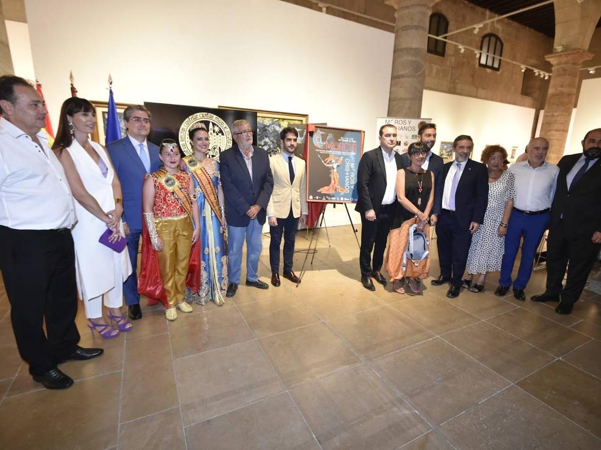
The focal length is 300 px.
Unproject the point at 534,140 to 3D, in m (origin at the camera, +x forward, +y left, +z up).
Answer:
(3.29, -2.54, 0.92)

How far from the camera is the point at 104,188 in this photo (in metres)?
2.36

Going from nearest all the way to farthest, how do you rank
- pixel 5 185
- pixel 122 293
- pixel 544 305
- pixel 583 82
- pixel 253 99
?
pixel 5 185 → pixel 122 293 → pixel 544 305 → pixel 253 99 → pixel 583 82

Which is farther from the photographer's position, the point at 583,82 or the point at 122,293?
the point at 583,82

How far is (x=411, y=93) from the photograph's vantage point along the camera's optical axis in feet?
20.3

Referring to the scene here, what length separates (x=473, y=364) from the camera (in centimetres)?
240

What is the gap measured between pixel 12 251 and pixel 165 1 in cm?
442

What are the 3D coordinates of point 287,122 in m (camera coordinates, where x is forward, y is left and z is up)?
(5.79, 0.25, 1.96)

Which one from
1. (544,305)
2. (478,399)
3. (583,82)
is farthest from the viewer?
(583,82)

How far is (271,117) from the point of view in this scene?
5.60 m

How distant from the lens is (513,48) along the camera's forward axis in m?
12.3

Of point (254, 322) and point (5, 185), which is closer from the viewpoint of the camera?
point (5, 185)

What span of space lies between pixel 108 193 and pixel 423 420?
275cm

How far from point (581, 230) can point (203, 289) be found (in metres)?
3.98

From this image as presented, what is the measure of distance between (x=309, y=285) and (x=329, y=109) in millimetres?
3950

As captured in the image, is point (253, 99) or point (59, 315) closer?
point (59, 315)

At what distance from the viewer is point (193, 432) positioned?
1743mm

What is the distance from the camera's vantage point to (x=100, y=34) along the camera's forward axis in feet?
13.9

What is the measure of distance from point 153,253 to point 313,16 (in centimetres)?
522

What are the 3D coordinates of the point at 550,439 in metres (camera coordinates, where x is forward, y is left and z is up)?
(1.77, -1.46, -1.25)

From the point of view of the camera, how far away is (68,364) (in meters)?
2.28

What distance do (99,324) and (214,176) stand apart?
1672 mm

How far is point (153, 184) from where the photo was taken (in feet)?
8.52
